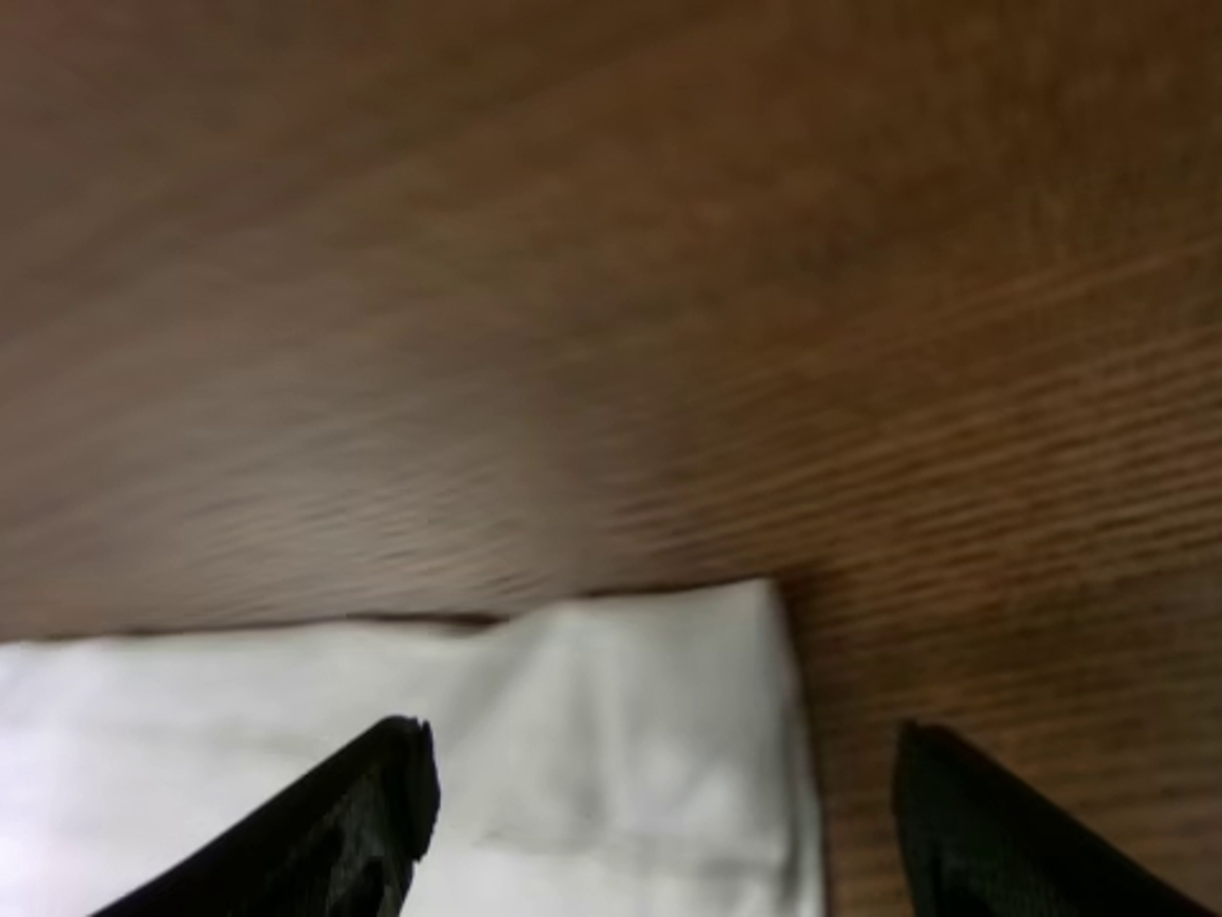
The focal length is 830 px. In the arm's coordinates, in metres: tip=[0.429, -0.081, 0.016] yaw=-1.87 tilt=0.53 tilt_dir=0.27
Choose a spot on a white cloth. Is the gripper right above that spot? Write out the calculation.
White cloth: at (64, 760)
Going straight down, the gripper lands at: (718, 699)
Error right in the image ≈ -0.139 m
Error up in the image ≈ -0.027 m
Image right, in the arm's axes = (cos(yaw), sin(yaw)) = (cos(-1.87), sin(-1.87)) = (-0.295, -0.956)
Image up, in the arm's axes = (-sin(yaw), cos(yaw)) = (0.956, -0.295)
Move = error right * image right + error up * image up = -0.139 * (-0.295, -0.956) + (-0.027) * (0.956, -0.295) = (0.015, 0.141) m
New position = tip + move = (0.429, -0.081) + (0.015, 0.141) = (0.444, 0.060) m
Distance to move = sqrt(0.015^2 + 0.141^2) = 0.142 m
Lined up (within 0.02 m)? 0.142 >= 0.02, so no
